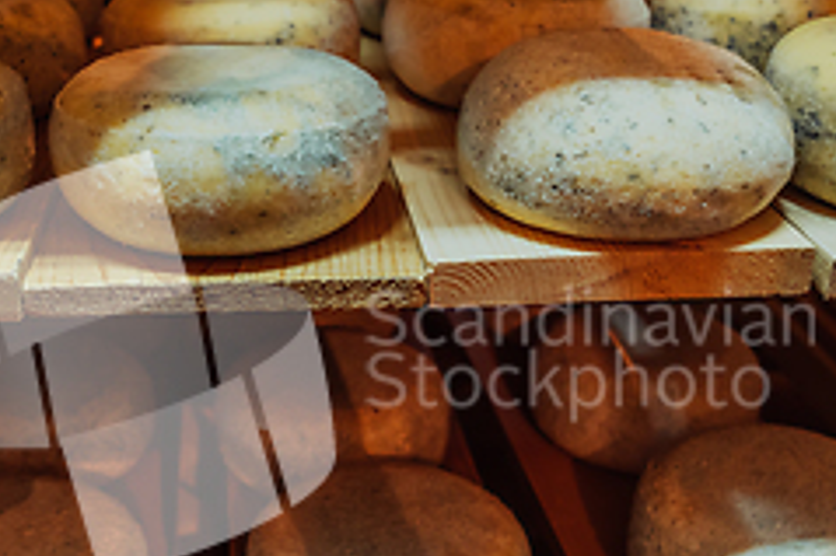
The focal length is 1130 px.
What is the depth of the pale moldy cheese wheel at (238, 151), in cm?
117.2
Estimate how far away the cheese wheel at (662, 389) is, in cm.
174.1
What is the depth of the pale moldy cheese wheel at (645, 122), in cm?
117.3
